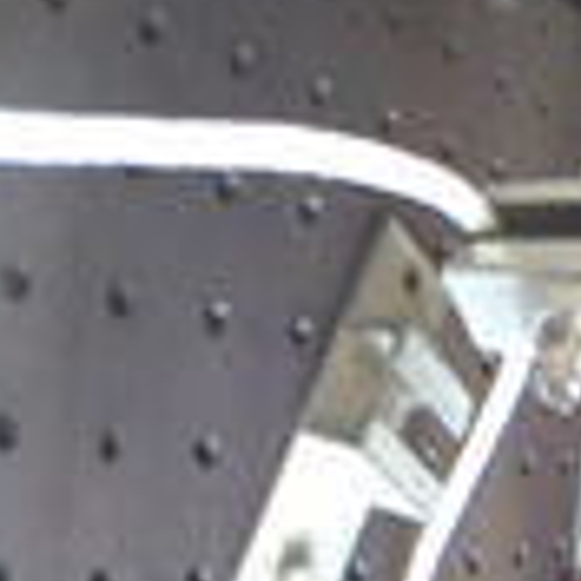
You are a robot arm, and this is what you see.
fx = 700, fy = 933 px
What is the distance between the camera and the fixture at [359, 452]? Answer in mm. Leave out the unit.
162
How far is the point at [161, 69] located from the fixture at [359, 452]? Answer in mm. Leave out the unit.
83
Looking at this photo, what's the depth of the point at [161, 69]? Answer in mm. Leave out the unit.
164
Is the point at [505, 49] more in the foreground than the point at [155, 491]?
no
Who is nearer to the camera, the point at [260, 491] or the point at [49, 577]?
point at [49, 577]
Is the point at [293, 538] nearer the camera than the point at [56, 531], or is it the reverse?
point at [56, 531]
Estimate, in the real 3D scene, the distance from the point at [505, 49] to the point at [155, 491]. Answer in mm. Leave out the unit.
162
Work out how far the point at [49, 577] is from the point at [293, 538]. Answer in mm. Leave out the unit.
63
